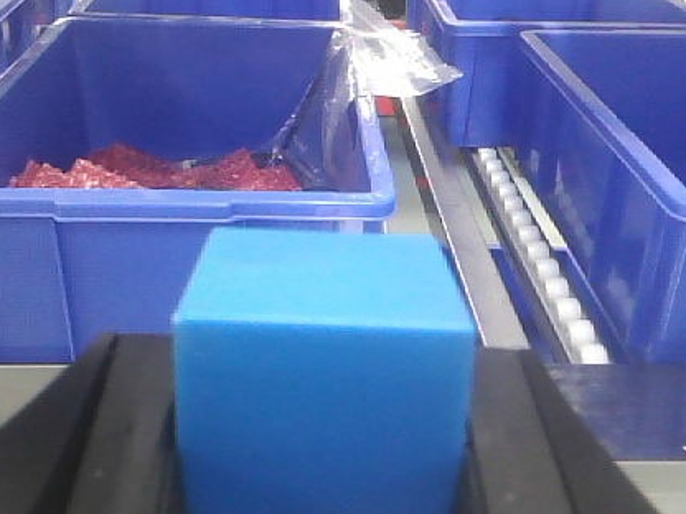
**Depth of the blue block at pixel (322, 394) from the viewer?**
Somewhere near 9.2 cm.

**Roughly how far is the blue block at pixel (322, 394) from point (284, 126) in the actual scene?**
Best guess: 92.0 cm.

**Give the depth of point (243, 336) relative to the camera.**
Around 8.8 cm.

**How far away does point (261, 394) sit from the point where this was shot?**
9.2 cm.

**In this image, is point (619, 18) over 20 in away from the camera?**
Yes.

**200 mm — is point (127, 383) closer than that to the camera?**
Yes.

